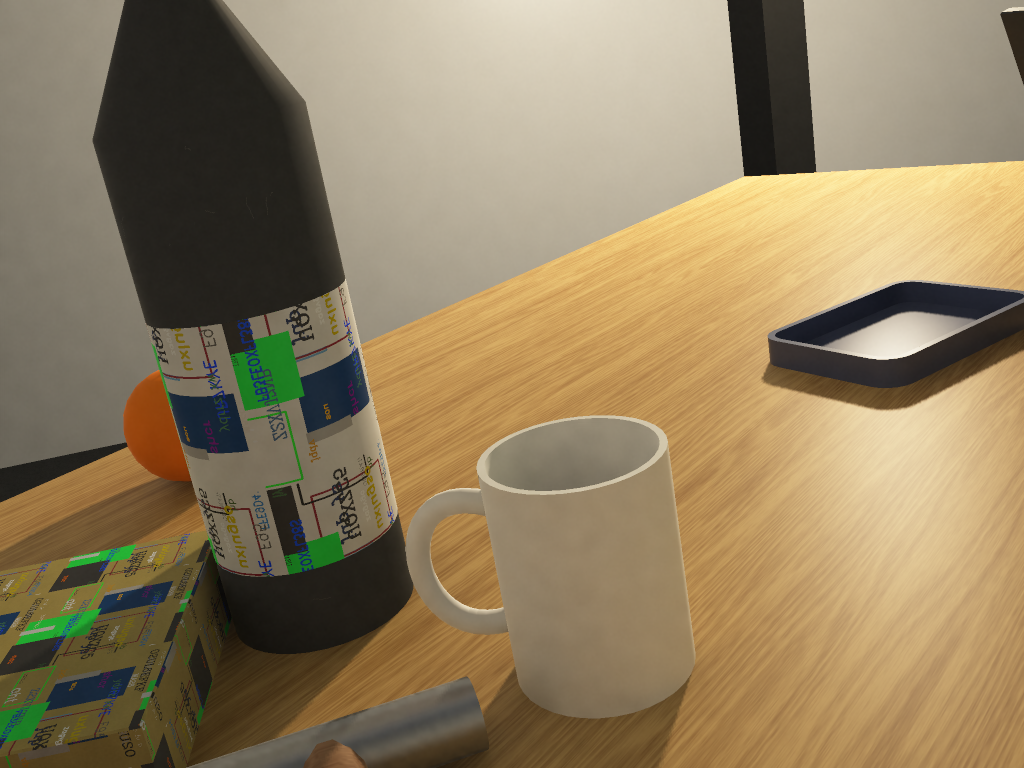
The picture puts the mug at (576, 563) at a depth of 0.36 meters.
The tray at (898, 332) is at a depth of 0.72 meters.
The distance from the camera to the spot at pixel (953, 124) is 3.53 meters.
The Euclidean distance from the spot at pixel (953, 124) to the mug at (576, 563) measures 3.64 meters.
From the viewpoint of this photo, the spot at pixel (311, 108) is 3.20 meters away.
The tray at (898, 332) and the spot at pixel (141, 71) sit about 0.54 meters from each other.
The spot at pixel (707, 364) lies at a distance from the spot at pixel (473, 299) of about 0.37 meters.
